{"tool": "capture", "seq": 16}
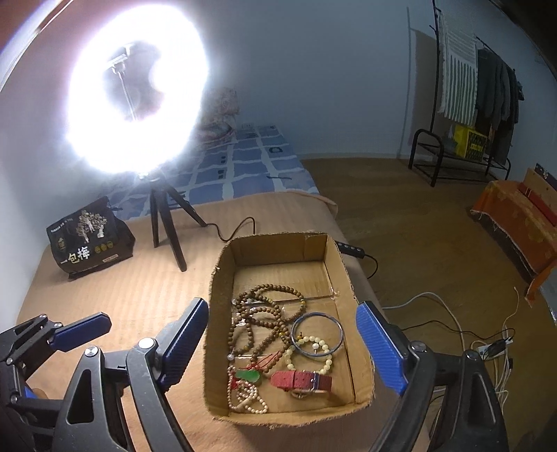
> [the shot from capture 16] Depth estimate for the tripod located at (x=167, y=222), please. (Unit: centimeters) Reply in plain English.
The range from the camera to the tripod located at (x=167, y=222) is 35.4cm.
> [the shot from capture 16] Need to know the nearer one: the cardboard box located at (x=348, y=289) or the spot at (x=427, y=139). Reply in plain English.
Of the two, the cardboard box located at (x=348, y=289) and the spot at (x=427, y=139), the one nearest the camera is the cardboard box located at (x=348, y=289).
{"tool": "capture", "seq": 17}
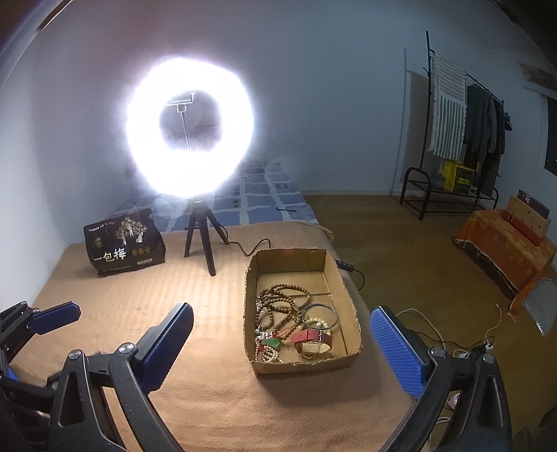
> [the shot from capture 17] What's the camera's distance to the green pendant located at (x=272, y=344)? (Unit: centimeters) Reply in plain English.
Looking through the camera, the green pendant located at (x=272, y=344) is about 32.5cm away.
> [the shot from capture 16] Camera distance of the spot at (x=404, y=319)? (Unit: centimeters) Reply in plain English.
The spot at (x=404, y=319) appears at a camera distance of 59.0cm.
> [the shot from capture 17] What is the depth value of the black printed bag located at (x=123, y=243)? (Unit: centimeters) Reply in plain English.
The camera is separated from the black printed bag located at (x=123, y=243) by 46.6cm.
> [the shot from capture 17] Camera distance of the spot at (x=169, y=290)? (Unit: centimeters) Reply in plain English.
The camera depth at the spot at (x=169, y=290) is 44.3cm.
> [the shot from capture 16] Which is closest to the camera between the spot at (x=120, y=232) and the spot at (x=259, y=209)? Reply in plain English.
The spot at (x=120, y=232) and the spot at (x=259, y=209) differ in depth, and the closer of them is the spot at (x=120, y=232).
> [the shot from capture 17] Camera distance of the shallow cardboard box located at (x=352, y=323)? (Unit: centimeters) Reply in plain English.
From the lens, the shallow cardboard box located at (x=352, y=323) is about 31.9cm away.
